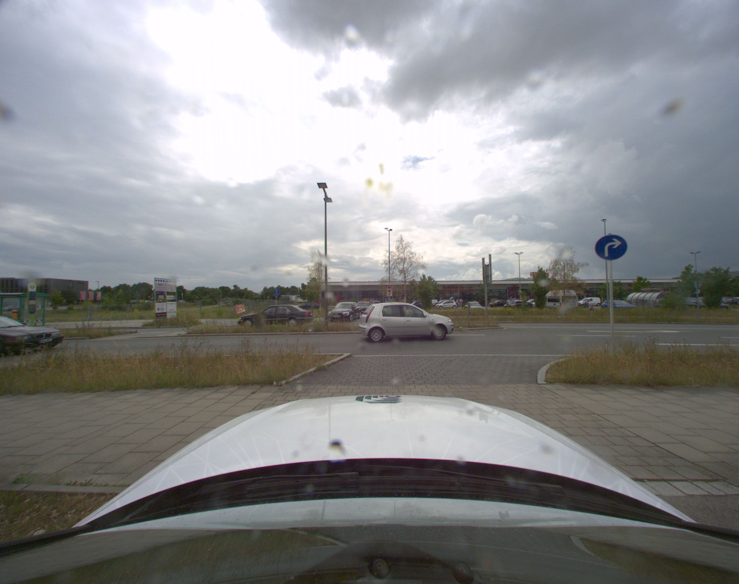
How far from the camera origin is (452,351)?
8.58m

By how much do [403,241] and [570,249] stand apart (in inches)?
866

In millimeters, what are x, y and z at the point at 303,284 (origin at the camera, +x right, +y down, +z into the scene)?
(-15599, -1307, 60482)

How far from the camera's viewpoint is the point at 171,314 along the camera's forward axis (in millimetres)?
21170

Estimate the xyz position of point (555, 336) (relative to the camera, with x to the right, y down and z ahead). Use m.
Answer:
(7.37, 1.87, 11.26)

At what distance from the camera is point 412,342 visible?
10.2m

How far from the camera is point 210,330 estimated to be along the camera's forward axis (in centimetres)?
1335

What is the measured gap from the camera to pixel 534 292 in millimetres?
31763

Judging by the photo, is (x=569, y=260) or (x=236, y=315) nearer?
(x=569, y=260)

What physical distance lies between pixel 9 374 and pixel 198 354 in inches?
127

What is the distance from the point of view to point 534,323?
18.0 m

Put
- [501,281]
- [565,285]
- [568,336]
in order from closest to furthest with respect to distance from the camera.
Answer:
[568,336] < [565,285] < [501,281]

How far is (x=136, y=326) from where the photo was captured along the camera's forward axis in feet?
62.4

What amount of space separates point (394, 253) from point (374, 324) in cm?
1863

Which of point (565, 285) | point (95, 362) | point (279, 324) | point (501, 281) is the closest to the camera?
point (95, 362)

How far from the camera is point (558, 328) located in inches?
549

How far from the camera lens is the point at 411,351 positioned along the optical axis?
28.0 ft

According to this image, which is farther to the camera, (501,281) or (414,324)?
(501,281)

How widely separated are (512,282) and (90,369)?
3013 inches

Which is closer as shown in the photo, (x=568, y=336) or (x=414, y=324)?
(x=414, y=324)

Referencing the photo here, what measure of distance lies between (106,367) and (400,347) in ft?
24.0

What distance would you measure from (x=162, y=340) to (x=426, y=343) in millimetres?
11263

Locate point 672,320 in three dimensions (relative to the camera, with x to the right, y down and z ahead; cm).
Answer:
(1917, 188, 1779)
